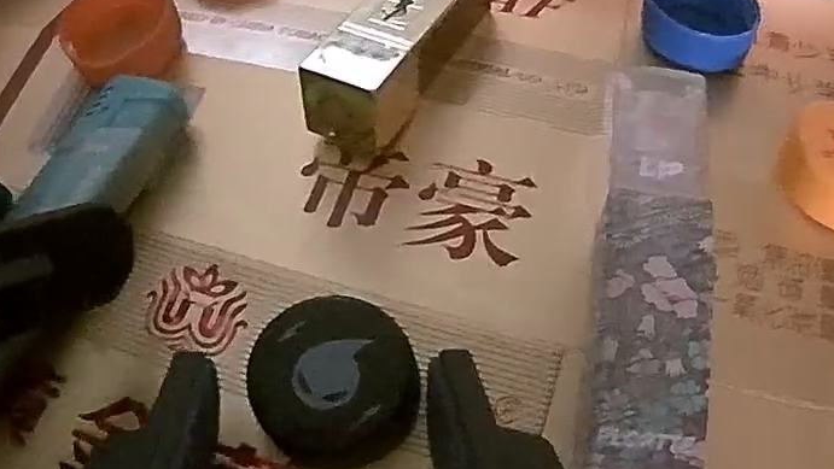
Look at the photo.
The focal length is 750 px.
Q: Which of the image's two halves, right or left, should you print if you want the blue cap at pixel column 700, row 16 in the print?
A: right
Q: Two claims: the round black cap at pixel column 331, row 369 is to the left of the blue cap at pixel column 700, row 16, or the round black cap at pixel column 331, row 369 is to the right of the blue cap at pixel column 700, row 16, from the camera's view. Which direction appears in the true claim: right or left?
A: left
